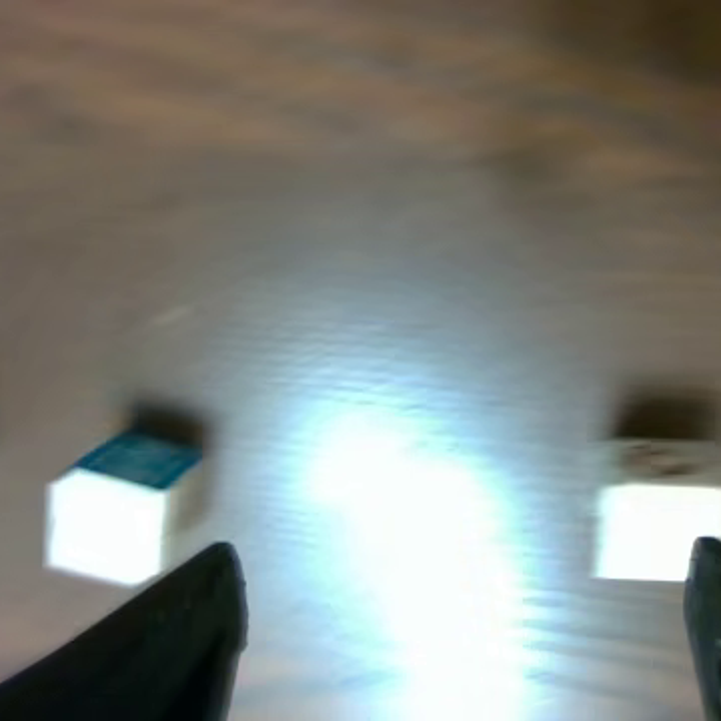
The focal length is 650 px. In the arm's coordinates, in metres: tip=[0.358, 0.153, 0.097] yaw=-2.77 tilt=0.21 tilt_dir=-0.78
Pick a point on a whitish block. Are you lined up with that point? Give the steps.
Whitish block: at (119, 499)
Where the gripper would land: (484, 390)
Gap right in the picture ≈ -0.105 m
Gap up in the picture ≈ -0.029 m
Picture right, in the arm's axes = (cos(yaw), sin(yaw)) = (cos(-2.77), sin(-2.77)) = (-0.932, -0.363)
Picture up, in the arm's axes = (-sin(yaw), cos(yaw)) = (0.363, -0.932)
Move = gap right × picture right + gap up × picture up = -0.105 × (-0.932, -0.363) + (-0.029) × (0.363, -0.932) = (0.087, 0.065) m
Goal = tip + move = (0.358, 0.153) + (0.087, 0.065) = (0.445, 0.218) m
Length of the move = √(0.087² + 0.065²) = 0.109 m
Lined up (within 0.02 m)? 0.109 ≥ 0.02, so no
